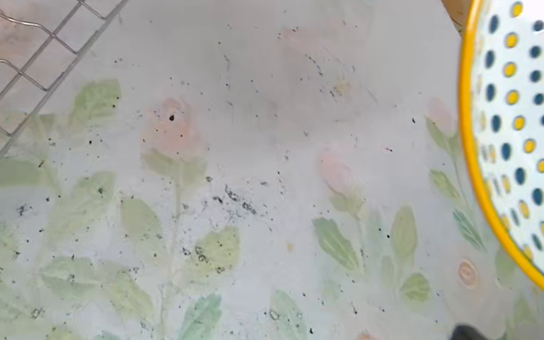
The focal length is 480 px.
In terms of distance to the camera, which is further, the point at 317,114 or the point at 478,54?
the point at 317,114

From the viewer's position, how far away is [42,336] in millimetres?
284

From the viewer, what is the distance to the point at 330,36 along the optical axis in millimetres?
506

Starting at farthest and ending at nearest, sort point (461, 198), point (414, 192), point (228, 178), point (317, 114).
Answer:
1. point (461, 198)
2. point (414, 192)
3. point (317, 114)
4. point (228, 178)

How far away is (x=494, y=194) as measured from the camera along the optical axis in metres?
0.193

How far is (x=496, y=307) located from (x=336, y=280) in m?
0.194

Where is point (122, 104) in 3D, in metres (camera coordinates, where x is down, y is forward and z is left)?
(-0.048, 0.352, 0.116)

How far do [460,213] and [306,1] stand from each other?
0.259m

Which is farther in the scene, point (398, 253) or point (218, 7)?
point (398, 253)

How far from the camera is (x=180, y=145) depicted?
0.370 m

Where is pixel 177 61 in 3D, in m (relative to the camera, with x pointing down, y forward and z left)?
(-0.088, 0.390, 0.082)

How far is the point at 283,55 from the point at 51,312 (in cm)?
29.0

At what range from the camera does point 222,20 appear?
43.0 centimetres

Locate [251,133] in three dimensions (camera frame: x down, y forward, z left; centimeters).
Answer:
(-3.2, 41.1, 2.0)

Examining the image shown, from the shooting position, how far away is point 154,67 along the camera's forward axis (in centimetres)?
37.6

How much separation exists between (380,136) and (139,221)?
27.0cm

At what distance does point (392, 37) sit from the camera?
1.861 feet

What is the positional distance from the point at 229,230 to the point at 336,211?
0.360 feet

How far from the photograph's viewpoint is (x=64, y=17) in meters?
0.343

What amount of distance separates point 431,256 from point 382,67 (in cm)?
19.0

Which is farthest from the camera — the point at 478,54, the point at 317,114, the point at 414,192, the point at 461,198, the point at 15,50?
the point at 461,198

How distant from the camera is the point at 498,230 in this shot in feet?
0.630

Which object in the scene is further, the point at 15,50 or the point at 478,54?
the point at 15,50
